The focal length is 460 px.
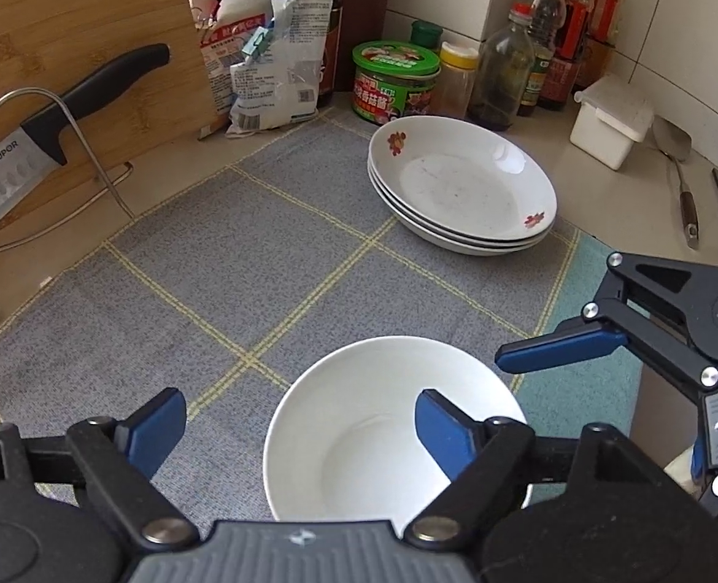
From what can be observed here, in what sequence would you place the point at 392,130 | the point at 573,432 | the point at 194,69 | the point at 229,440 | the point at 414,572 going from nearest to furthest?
the point at 414,572
the point at 229,440
the point at 573,432
the point at 194,69
the point at 392,130

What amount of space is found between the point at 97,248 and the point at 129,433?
11.05 inches

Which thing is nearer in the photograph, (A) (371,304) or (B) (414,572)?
(B) (414,572)

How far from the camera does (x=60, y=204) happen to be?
350mm

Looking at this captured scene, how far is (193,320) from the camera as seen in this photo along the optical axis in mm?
304

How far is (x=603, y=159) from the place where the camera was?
1.900 feet

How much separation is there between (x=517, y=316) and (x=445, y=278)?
6.8 cm

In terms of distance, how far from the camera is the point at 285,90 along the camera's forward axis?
1.488 feet

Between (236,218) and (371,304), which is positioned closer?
(371,304)

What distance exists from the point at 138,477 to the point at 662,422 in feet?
1.294

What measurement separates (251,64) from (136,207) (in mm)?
189

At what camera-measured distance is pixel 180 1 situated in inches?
12.45

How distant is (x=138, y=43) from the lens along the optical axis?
0.301m

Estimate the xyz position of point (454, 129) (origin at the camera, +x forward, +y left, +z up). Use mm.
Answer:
(460, -104, 170)

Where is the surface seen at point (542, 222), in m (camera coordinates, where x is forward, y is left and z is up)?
(0.384, -0.165, 0.060)

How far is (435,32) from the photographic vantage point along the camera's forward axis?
0.513 m

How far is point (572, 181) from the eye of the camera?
52.8 cm

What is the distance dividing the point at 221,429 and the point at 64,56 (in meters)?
0.293

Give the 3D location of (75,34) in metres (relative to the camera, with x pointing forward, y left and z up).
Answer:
(0.258, 0.208, 0.197)

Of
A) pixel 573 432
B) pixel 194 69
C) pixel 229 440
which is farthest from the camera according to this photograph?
pixel 194 69

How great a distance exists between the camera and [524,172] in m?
0.435

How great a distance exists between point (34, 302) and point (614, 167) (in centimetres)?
70.8
